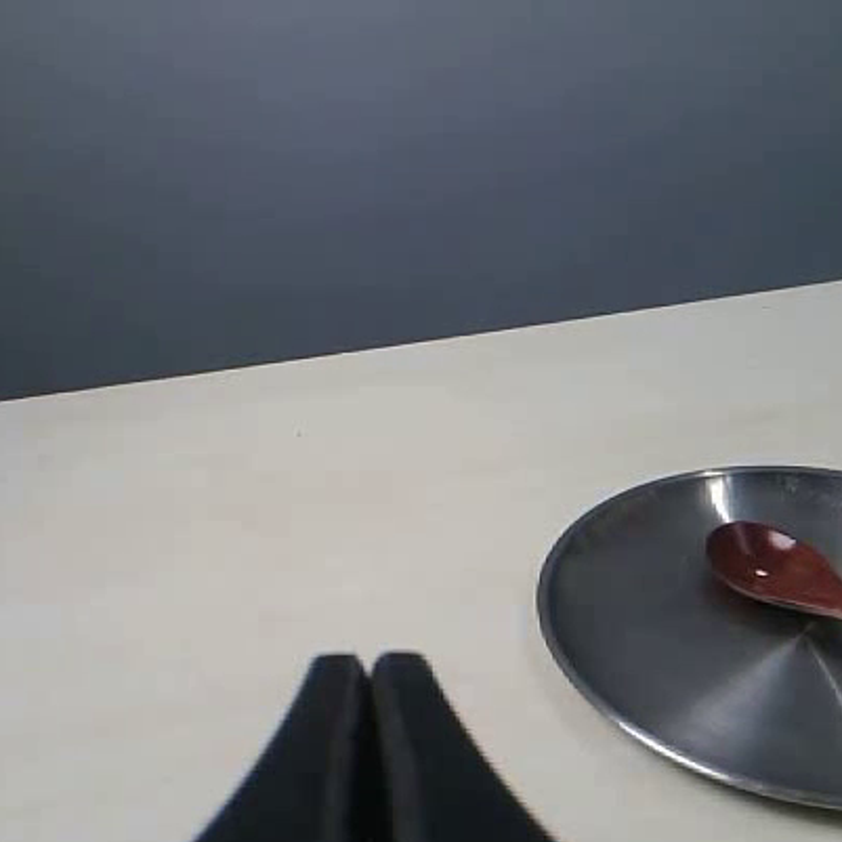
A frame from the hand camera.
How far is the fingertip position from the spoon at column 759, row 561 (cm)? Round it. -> 35 centimeters
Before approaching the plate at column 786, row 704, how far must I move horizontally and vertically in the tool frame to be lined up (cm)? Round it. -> 15 centimeters to the right and 14 centimeters down
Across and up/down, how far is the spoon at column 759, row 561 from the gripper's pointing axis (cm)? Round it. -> 16 centimeters to the right and 12 centimeters down
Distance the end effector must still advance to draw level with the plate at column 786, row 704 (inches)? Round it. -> 8 inches
